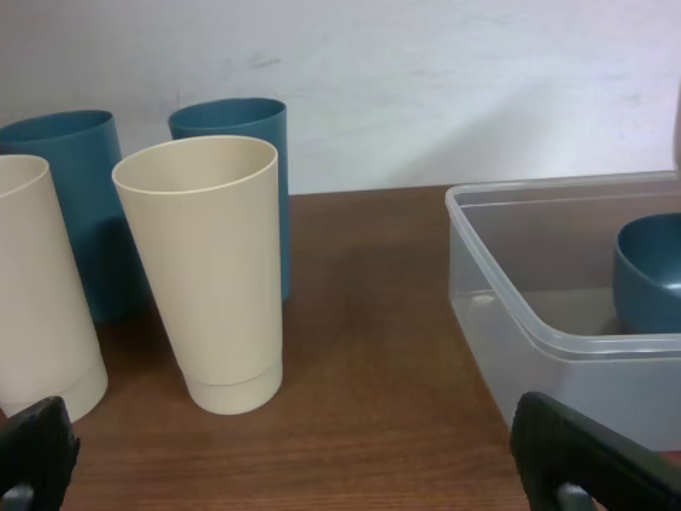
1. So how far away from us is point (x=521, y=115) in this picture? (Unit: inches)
23 inches
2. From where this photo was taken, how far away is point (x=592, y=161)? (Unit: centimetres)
64 centimetres
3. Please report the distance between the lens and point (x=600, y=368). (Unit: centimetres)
23 centimetres
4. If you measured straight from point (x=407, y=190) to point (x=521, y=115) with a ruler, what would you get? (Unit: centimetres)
17 centimetres
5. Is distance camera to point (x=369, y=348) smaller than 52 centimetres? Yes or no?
yes
